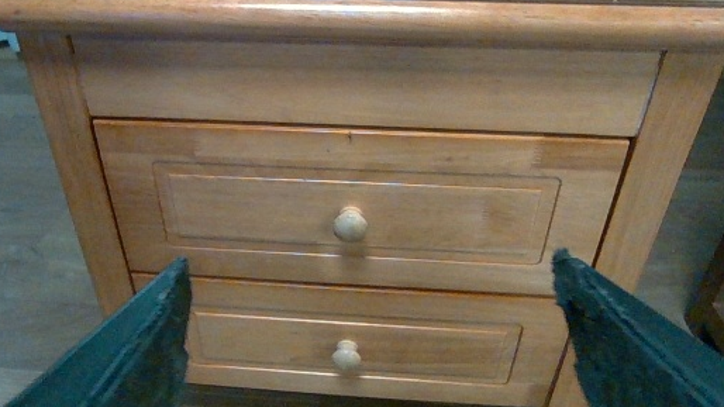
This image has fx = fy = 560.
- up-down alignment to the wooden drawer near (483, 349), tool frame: 33 centimetres down.
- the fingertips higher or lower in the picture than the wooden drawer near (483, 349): Higher.
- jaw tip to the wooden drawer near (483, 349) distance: 44 centimetres.
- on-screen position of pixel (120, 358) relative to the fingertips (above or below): Below.
